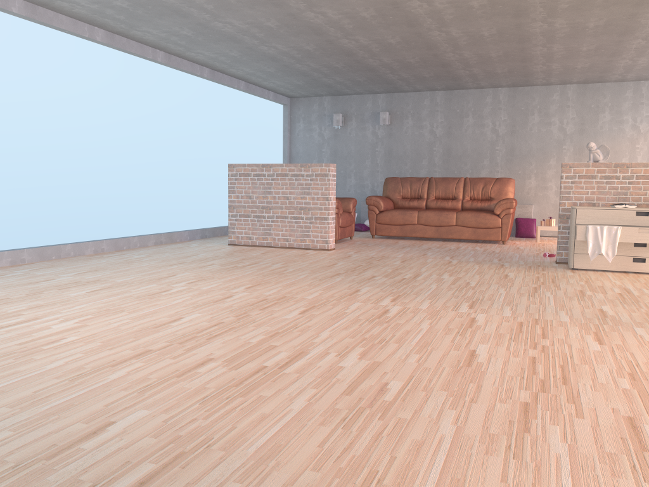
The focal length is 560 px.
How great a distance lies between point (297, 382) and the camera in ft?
7.26

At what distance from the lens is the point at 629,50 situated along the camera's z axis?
681cm

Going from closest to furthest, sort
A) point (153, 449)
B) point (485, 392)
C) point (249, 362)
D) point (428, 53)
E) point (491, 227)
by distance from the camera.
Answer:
point (153, 449) < point (485, 392) < point (249, 362) < point (428, 53) < point (491, 227)

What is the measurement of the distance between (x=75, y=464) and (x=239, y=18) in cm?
511

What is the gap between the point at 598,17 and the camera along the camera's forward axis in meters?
5.54

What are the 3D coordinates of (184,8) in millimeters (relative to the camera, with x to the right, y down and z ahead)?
(-1357, -2270, 5433)

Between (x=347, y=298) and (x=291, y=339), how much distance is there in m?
1.13

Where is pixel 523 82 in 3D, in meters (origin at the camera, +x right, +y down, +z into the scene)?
(3.15, -2.55, 8.89)

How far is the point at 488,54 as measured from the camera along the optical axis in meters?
7.13

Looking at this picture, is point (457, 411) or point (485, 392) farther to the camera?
point (485, 392)

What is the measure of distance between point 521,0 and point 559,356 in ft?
12.2

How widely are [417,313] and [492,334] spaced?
577mm

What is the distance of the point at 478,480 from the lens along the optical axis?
1.48 metres

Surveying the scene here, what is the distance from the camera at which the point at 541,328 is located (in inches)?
123

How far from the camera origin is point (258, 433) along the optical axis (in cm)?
175

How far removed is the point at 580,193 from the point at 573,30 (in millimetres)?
1773

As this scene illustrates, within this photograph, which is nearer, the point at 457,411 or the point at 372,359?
the point at 457,411

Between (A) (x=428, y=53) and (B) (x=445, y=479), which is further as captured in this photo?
(A) (x=428, y=53)

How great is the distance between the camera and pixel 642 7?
205 inches

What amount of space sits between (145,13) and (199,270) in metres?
2.67

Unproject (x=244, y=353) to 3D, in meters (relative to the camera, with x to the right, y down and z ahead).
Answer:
(-0.37, 0.51, 2.58)

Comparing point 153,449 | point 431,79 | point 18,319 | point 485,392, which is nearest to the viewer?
point 153,449

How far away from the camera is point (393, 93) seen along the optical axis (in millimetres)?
10066
